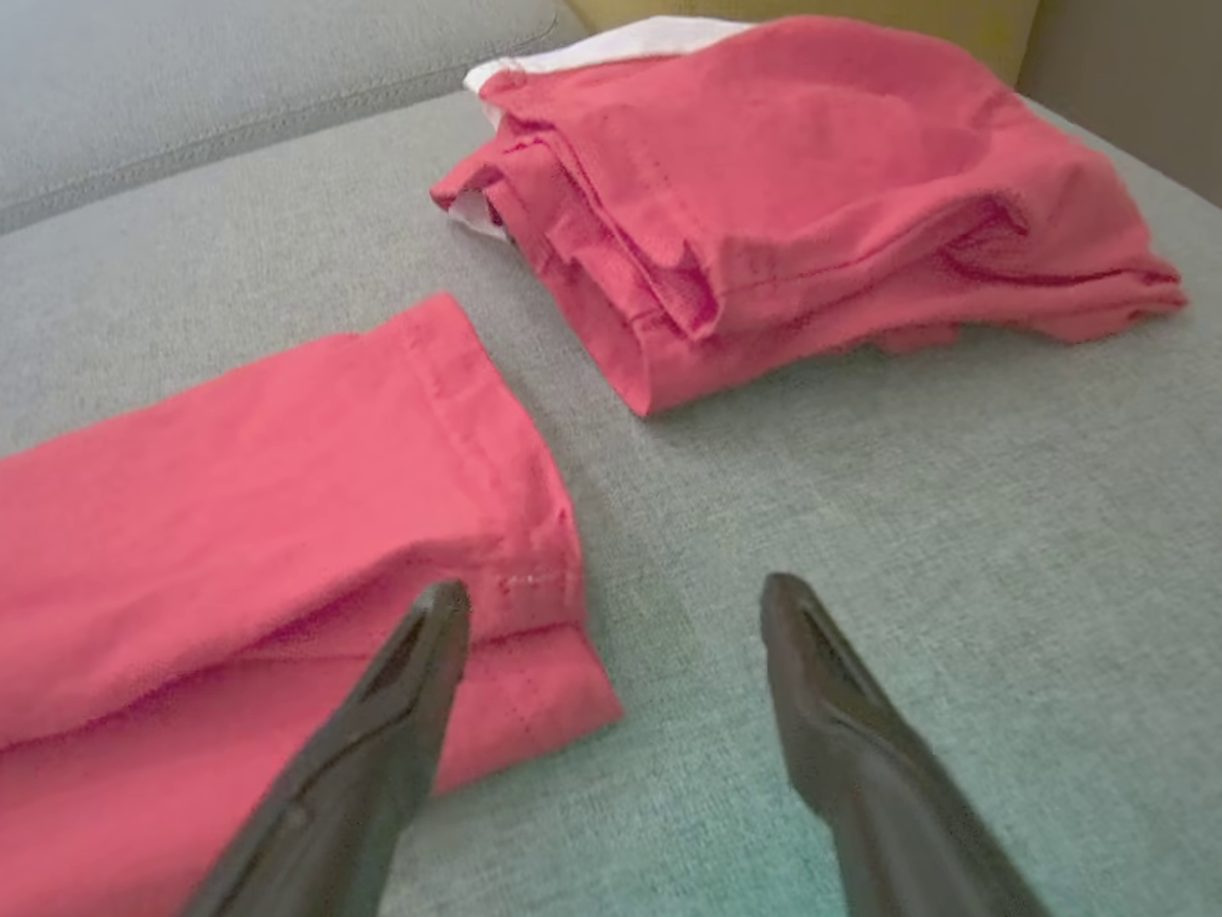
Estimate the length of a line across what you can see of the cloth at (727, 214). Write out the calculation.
Real span ≈ 13.8 cm
Endpoints: (522, 249), (1094, 152)
Apparent span = √((1094 - 522)² + (249 - 152)²) = 580 px
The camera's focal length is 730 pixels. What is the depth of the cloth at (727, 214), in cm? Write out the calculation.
Distance from the camera = focal length × real span / apparent span = 730 × 13.8 / 580 = 17.4 cm
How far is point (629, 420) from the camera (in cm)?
18.2
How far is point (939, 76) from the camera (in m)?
0.208
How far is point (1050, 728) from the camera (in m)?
0.134
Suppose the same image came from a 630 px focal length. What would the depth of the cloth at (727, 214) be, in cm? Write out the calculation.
Distance from the camera = focal length × real span / apparent span = 630 × 13.8 / 580 = 15.0 cm
